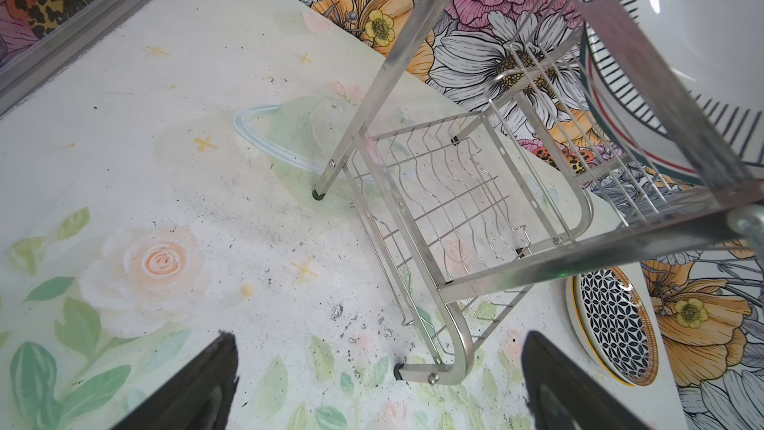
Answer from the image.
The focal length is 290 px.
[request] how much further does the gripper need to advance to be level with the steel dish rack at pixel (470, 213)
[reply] 0.376 m
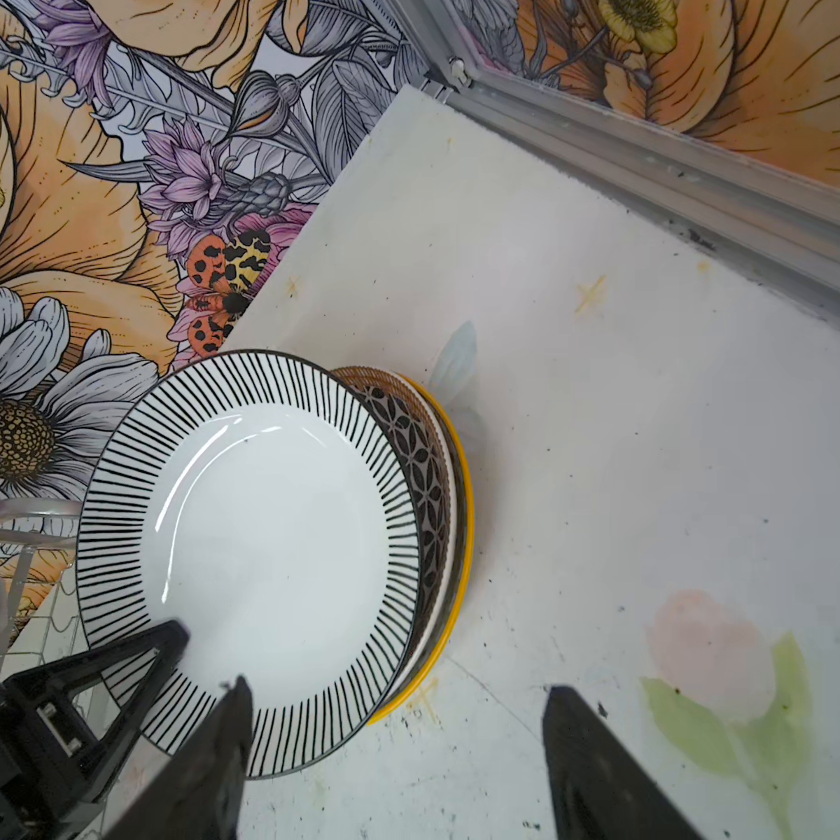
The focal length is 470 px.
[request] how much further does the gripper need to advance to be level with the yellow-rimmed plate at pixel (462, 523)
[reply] 0.128 m
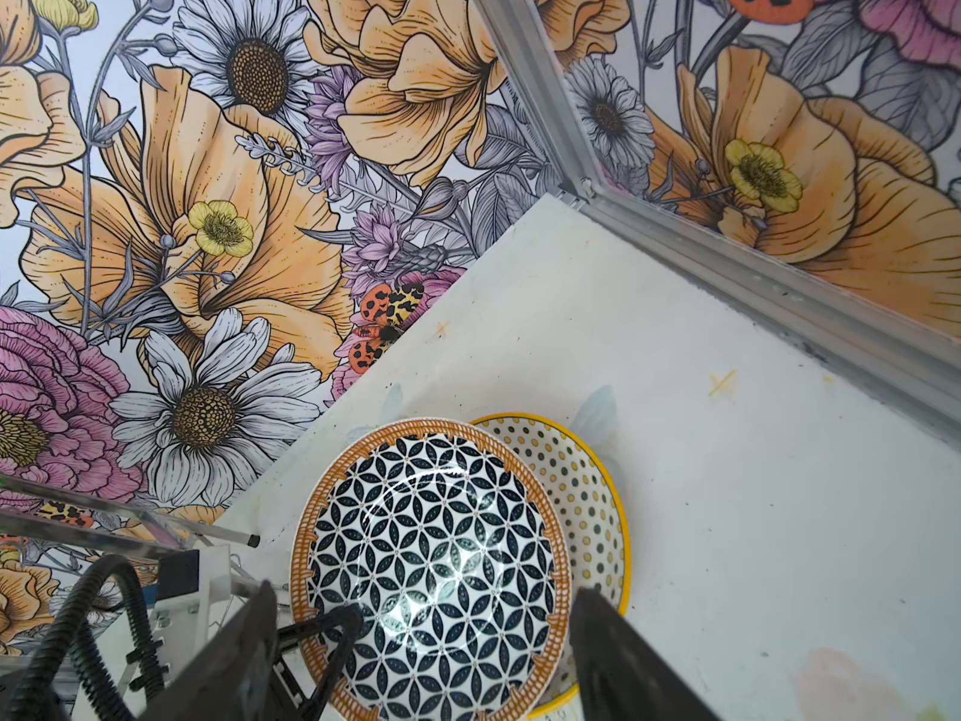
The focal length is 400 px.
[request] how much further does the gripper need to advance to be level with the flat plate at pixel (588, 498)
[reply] 0.167 m
